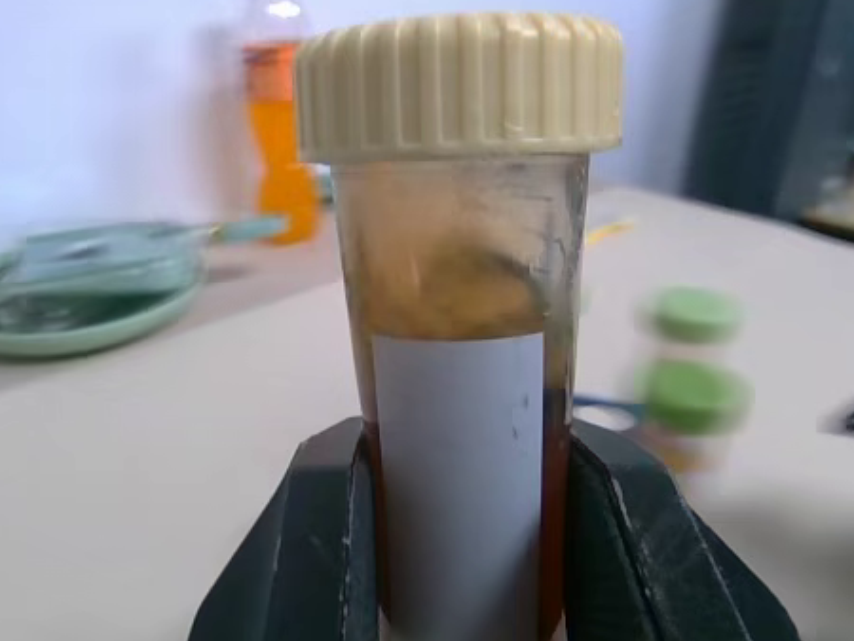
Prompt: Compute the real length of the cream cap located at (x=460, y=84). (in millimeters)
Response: 32 mm.

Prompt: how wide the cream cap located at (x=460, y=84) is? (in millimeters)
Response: 12 mm.

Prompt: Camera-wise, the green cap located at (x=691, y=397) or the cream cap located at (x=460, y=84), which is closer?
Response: The cream cap.

